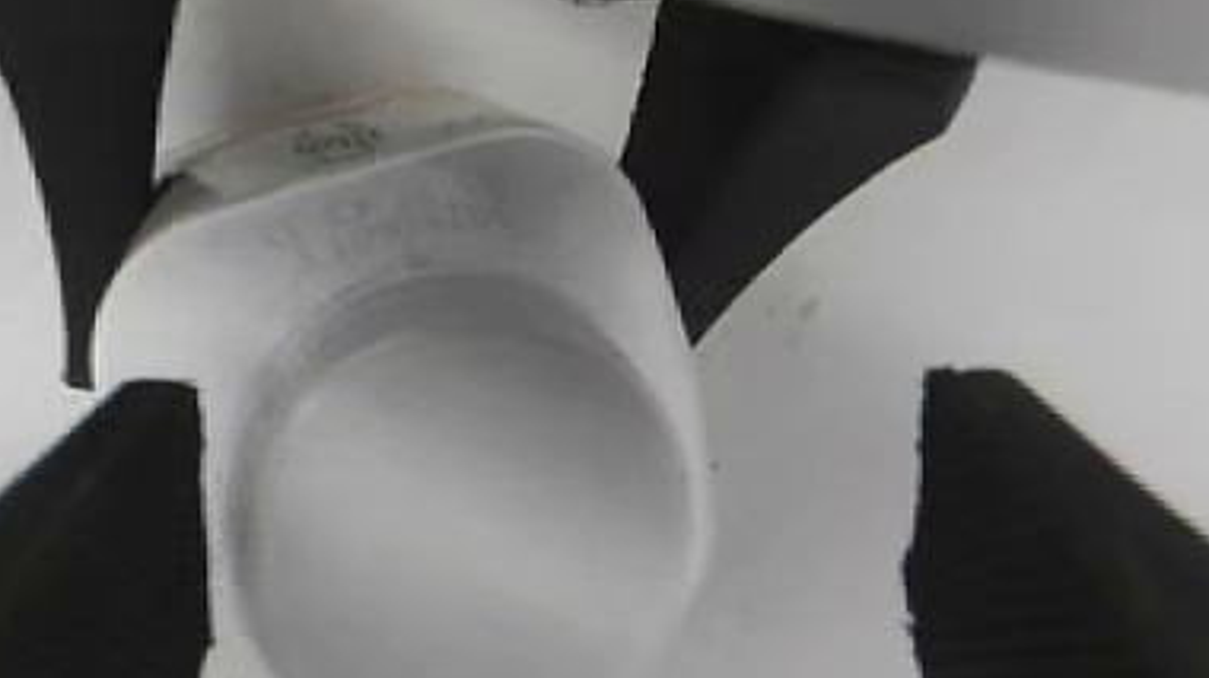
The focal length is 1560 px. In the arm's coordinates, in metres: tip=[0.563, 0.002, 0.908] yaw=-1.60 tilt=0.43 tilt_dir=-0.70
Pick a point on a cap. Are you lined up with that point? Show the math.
Cap: pixel (466, 520)
Where the gripper would land: (534, 463)
Gap right in the image ≈ -0.006 m
Gap up in the image ≈ -0.004 m
Image right, in the arm's axes = (cos(yaw), sin(yaw)) = (cos(-1.60), sin(-1.60)) = (-0.029, -1.000)
Image up, in the arm's axes = (-sin(yaw), cos(yaw)) = (1.000, -0.029)
Move = gap right × image right + gap up × image up = -0.006 × (-0.029, -1.000) + (-0.004) × (1.000, -0.029) = (-0.004, 0.006) m
Target = tip + move = (0.563, 0.002) + (-0.004, 0.006) = (0.559, 0.008) m
Distance to move = √((-0.004)² + 0.006²) = 0.007 m
Lined up (within 0.02 m)? 0.007 < 0.02, so yes
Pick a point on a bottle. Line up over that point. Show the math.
Bottle: pixel (377, 230)
Where the gripper would land: (534, 463)
Gap right in the image ≈ -0.009 m
Gap up in the image ≈ 0.017 m
Image right, in the arm's axes = (cos(yaw), sin(yaw)) = (cos(-1.60), sin(-1.60)) = (-0.029, -1.000)
Image up, in the arm's axes = (-sin(yaw), cos(yaw)) = (1.000, -0.029)
Move = gap right × image right + gap up × image up = -0.009 × (-0.029, -1.000) + 0.017 × (1.000, -0.029) = (0.017, 0.009) m
Target = tip + move = (0.563, 0.002) + (0.017, 0.009) = (0.580, 0.011) m
Distance to move = √(0.017² + 0.009²) = 0.019 m
Lined up before moving (within 0.02 m)? 0.019 < 0.02, so yes
